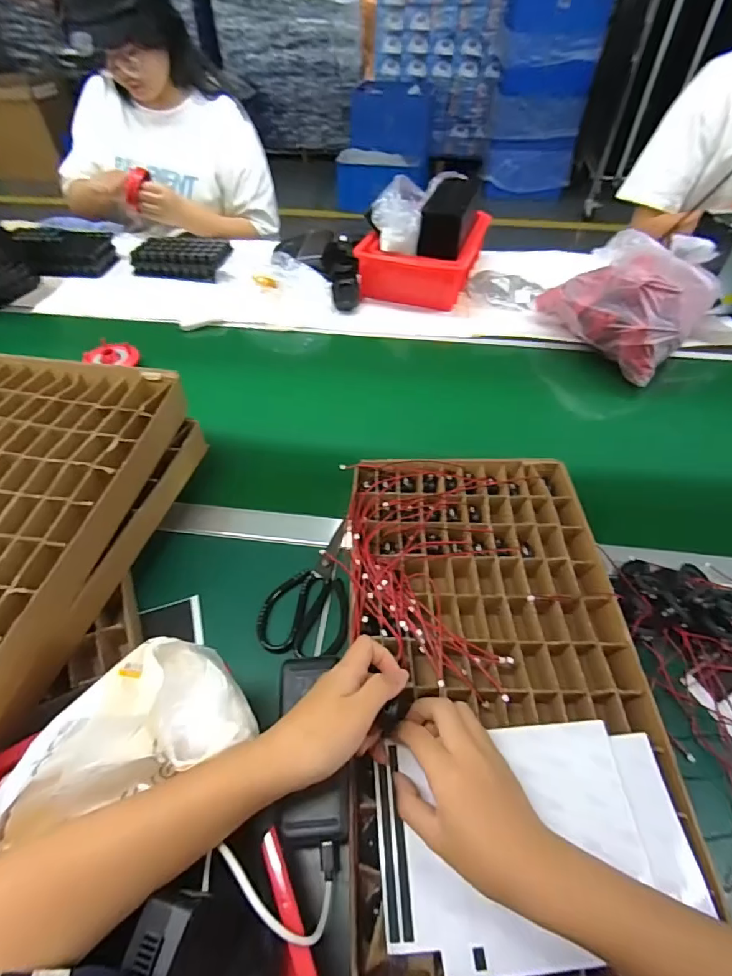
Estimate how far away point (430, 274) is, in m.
0.892
